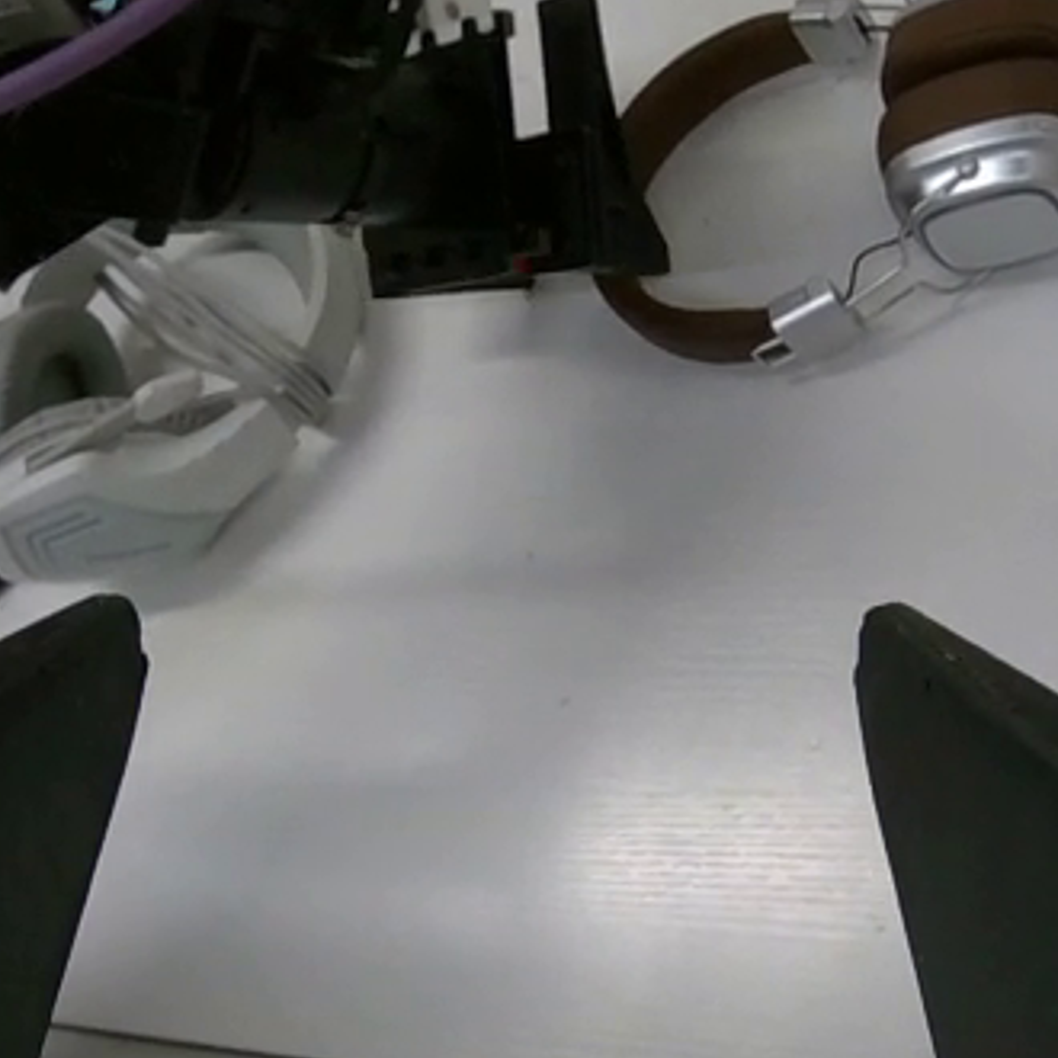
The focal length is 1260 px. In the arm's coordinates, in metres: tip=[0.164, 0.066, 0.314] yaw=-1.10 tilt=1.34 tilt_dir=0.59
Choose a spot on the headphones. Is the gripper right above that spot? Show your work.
Headphones: pixel (995, 133)
Going straight down, the gripper lands at: (984, 894)
Offset right in the image ≈ 0.049 m
Offset up in the image ≈ 0.233 m
Image right, in the arm's axes = (cos(yaw), sin(yaw)) = (cos(-1.10), sin(-1.10)) = (0.454, -0.891)
Image up, in the arm's axes = (-sin(yaw), cos(yaw)) = (0.891, 0.454)
Move = offset right × image right + offset up × image up = 0.049 × (0.454, -0.891) + 0.233 × (0.891, 0.454) = (0.230, 0.062) m
Goal = tip + move = (0.164, 0.066) + (0.230, 0.062) = (0.394, 0.128) m
Distance to move = √(0.230² + 0.062²) = 0.238 m
Lined up (within 0.02 m)? 0.238 ≥ 0.02, so no
